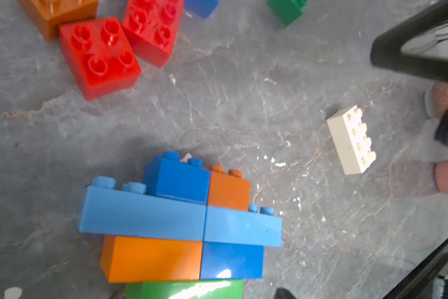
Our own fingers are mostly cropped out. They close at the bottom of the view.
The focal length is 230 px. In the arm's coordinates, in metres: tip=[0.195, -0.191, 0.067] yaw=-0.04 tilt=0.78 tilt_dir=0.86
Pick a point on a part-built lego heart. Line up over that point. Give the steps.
Part-built lego heart: pixel (179, 232)
Going straight down, the gripper lands at: (170, 276)
Error right in the picture ≈ 0.005 m
Error up in the picture ≈ 0.020 m
Picture right, in the arm's axes = (cos(yaw), sin(yaw)) = (cos(-0.04), sin(-0.04)) = (0.999, -0.040)
Picture up, in the arm's axes = (-sin(yaw), cos(yaw)) = (0.040, 0.999)
Move = error right × picture right + error up × picture up = 0.005 × (0.999, -0.040) + 0.020 × (0.040, 0.999) = (0.006, 0.020) m
Goal = tip + move = (0.195, -0.191) + (0.006, 0.020) = (0.201, -0.171) m
Distance to move = √(0.006² + 0.020²) = 0.021 m
Lined up before moving (within 0.02 m)? 0.021 ≥ 0.02, so no
